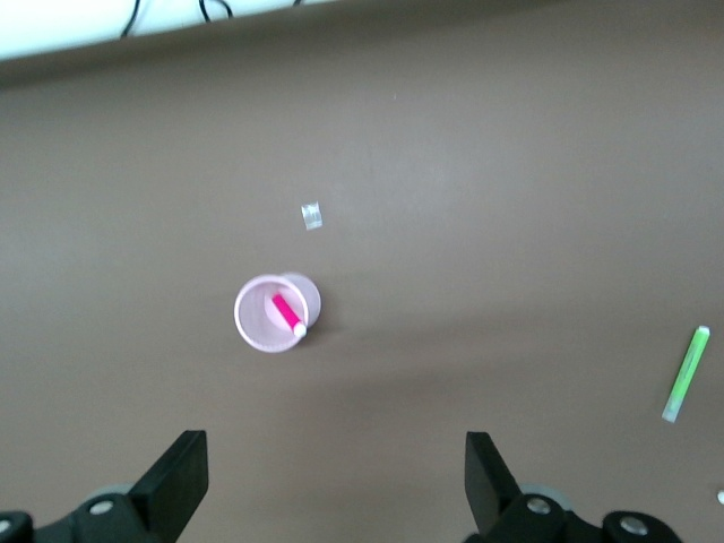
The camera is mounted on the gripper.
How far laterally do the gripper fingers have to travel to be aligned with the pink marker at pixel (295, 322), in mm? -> left by 75 millimetres
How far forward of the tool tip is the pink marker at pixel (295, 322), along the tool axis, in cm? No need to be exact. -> about 37 centimetres
